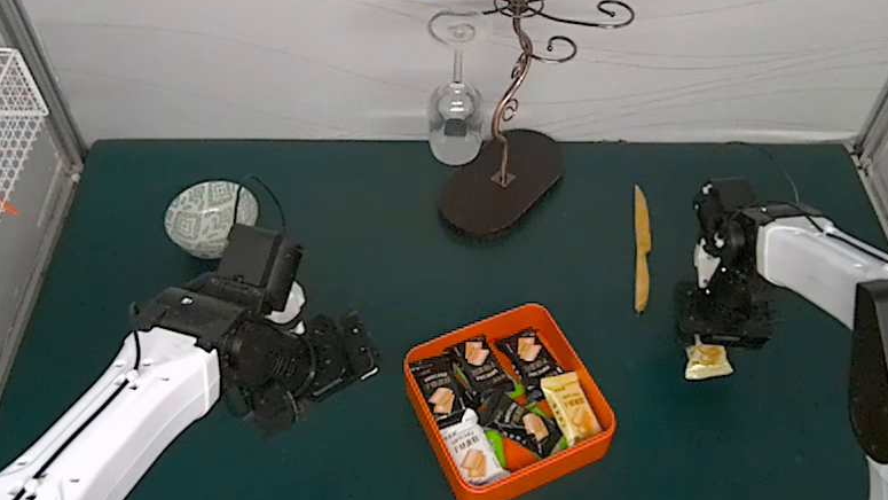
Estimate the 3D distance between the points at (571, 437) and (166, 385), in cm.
50.6
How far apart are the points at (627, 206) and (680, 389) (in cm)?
28.1
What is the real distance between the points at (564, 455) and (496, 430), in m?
0.078
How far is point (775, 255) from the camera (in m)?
0.747
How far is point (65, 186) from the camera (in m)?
1.245
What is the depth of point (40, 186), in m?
1.219
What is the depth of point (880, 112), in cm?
120.9
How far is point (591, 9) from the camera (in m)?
0.924
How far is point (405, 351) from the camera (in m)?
0.953
